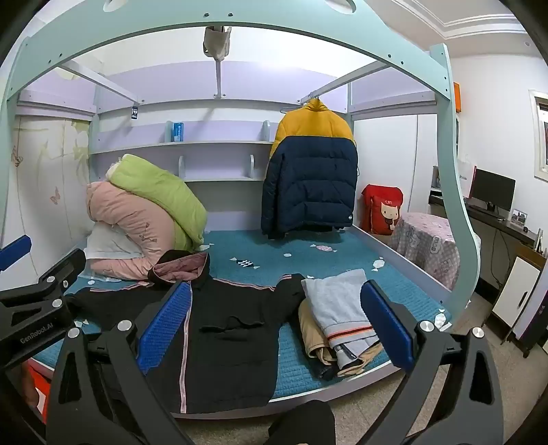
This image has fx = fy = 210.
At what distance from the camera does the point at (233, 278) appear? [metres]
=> about 0.81 m
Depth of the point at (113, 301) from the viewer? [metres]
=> about 0.53 m
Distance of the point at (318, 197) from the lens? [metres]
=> about 1.25 m
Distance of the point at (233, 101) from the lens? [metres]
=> about 1.34 m
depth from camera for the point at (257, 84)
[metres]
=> about 1.31 m
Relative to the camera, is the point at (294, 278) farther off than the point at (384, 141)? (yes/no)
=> no
